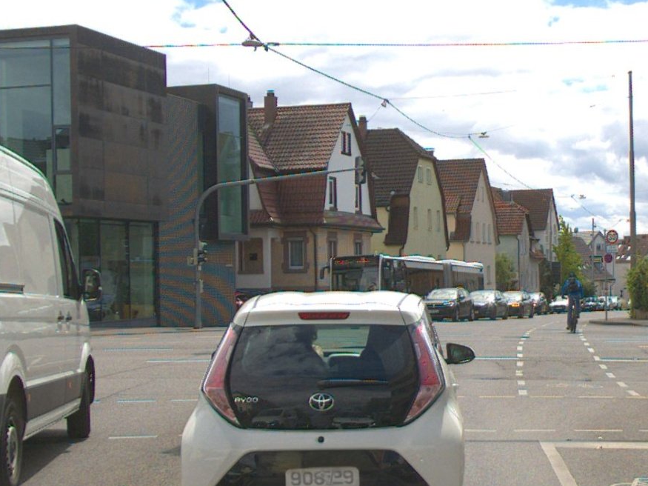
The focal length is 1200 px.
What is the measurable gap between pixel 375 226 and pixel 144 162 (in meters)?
24.3

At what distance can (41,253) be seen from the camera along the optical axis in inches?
410

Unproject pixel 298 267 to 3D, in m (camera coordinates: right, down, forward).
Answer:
(-1.27, 1.21, 61.70)

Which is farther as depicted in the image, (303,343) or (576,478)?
(576,478)

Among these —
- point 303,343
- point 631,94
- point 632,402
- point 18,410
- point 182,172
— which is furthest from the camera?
point 631,94

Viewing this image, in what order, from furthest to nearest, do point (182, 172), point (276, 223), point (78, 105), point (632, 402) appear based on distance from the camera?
point (276, 223) > point (182, 172) > point (78, 105) > point (632, 402)

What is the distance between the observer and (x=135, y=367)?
22.6m

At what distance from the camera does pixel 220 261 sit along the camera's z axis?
52.0 metres

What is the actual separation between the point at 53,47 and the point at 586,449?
112 feet

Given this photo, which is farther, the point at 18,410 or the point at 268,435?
the point at 18,410

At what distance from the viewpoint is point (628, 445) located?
37.3 ft

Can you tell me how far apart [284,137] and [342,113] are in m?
3.32

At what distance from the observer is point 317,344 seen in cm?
761

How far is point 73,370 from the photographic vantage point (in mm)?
11417

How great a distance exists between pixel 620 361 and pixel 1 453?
17641mm

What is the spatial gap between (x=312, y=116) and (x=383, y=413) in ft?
194

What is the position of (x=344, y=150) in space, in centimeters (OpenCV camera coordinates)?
(113, -470, 6470)

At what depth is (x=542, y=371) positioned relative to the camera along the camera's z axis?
21467 millimetres

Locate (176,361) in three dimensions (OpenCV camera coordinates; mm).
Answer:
(-2887, 2229, 24119)

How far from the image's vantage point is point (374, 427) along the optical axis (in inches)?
252

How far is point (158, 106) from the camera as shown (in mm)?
46760

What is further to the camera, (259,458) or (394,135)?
(394,135)

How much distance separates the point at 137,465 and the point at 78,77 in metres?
32.7
